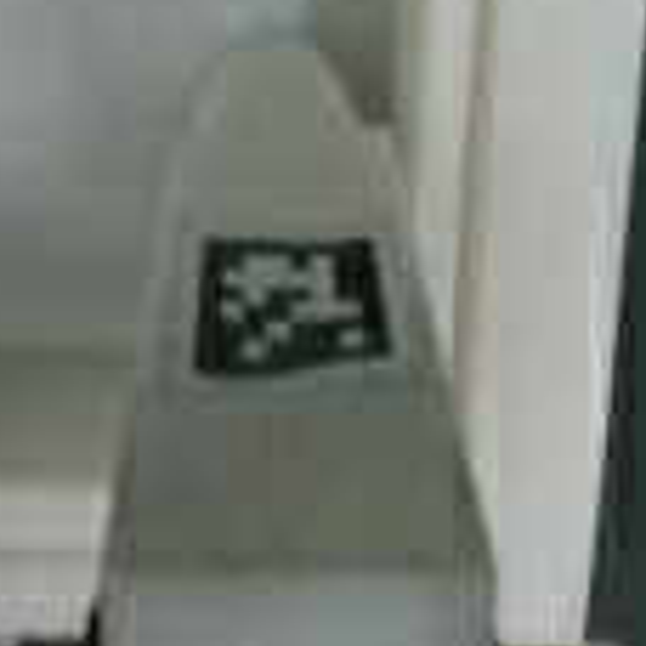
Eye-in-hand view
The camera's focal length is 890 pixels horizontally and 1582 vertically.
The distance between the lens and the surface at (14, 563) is 138mm.
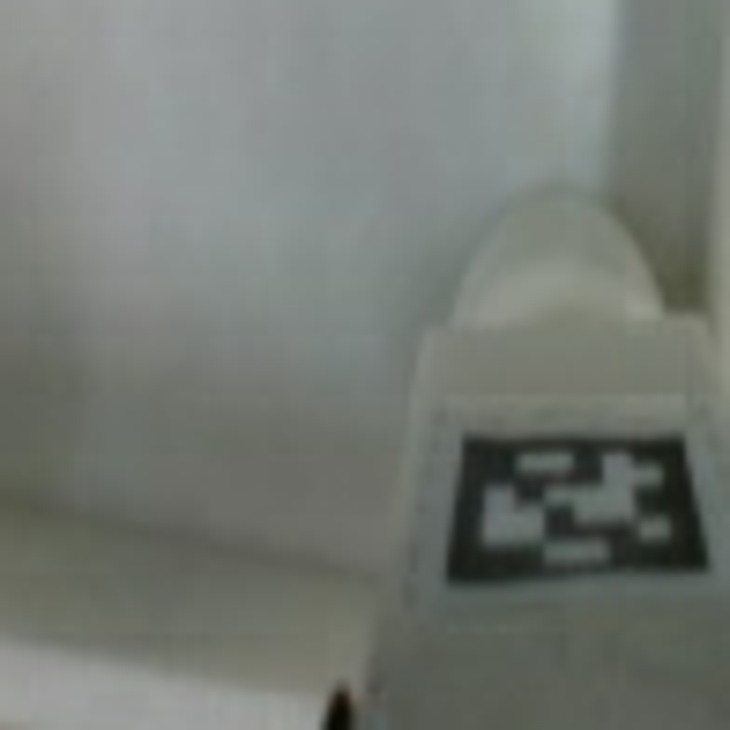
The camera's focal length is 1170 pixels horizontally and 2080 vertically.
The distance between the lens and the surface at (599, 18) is 154mm.
